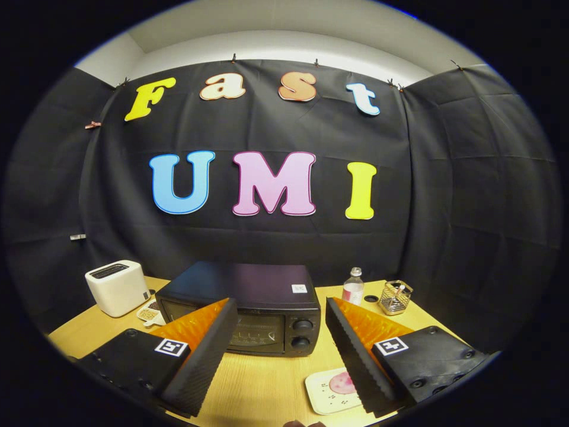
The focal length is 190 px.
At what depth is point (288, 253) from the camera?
84.8cm

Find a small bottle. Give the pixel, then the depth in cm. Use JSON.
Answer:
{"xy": [352, 287], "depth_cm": 47.5}

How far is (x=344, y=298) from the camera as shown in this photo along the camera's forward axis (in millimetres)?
493

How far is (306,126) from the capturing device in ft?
2.69

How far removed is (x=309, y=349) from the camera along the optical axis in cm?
29.8

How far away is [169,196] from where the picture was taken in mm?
767

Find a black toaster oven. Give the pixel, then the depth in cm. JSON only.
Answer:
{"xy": [252, 308], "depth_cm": 29.0}

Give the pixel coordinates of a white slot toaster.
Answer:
[117, 286]

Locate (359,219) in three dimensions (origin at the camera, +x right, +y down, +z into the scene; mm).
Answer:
(358, 32, 881)

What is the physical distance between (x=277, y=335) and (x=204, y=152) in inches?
32.40

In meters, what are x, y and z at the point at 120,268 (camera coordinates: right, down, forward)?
(-0.526, 0.197, 0.430)

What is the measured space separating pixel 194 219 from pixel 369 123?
1.03 meters

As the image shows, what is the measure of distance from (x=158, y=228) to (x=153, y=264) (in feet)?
0.70

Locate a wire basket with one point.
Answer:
(395,298)

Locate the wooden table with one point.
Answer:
(258,385)

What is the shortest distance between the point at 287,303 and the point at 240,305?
8.2cm

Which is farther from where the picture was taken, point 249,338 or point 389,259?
point 389,259

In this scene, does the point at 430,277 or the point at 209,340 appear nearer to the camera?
the point at 209,340

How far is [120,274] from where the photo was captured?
0.40 meters

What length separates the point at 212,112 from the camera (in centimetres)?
76.5

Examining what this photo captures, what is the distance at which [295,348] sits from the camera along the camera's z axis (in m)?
0.29
